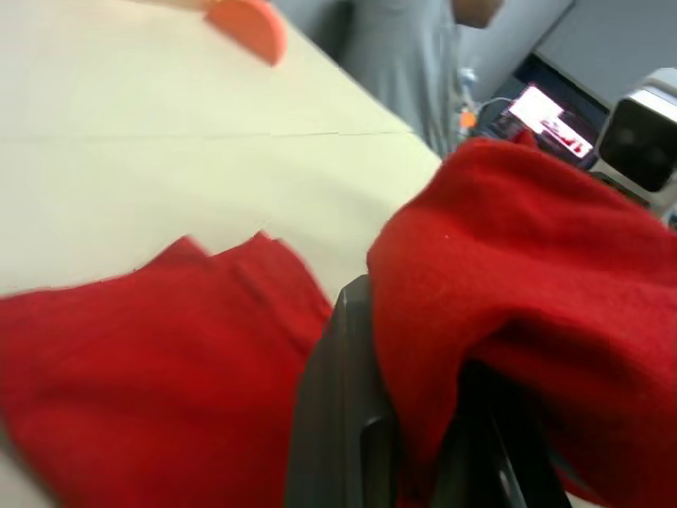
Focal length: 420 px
Prompt: How far does the camera sit from the spot at [105, 333]?
Response: 0.143 meters

Prompt: How far does the camera sit from the spot at [310, 376]?
Response: 0.067 meters

Prompt: How far does the camera sit from the spot at [385, 422]?
Response: 0.056 meters

